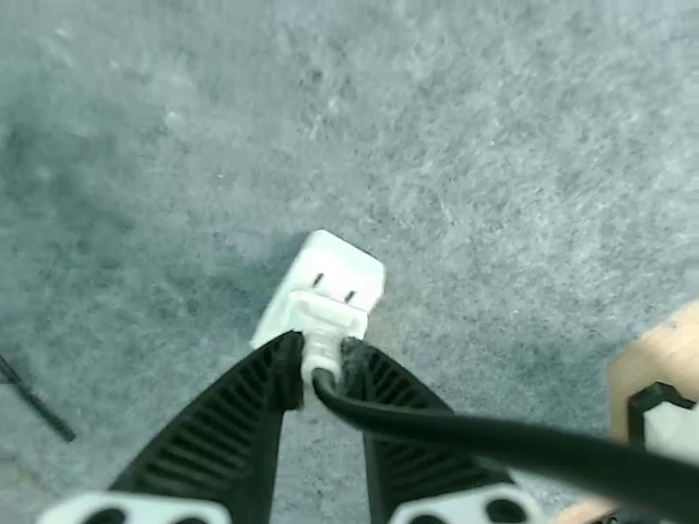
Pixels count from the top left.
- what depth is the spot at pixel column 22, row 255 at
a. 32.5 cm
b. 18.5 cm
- b
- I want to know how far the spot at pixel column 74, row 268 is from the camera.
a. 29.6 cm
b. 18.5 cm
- b
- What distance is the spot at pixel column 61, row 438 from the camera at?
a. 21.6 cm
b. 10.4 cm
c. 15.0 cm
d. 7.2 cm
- a
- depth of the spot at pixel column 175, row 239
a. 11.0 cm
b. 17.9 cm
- b
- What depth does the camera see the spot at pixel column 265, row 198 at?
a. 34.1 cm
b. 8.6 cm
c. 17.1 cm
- c
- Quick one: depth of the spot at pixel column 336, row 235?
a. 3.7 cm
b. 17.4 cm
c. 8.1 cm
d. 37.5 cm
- b
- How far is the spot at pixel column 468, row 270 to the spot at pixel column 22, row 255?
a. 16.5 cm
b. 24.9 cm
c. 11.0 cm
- a
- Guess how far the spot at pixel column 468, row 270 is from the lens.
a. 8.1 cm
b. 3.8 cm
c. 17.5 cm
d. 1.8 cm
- c
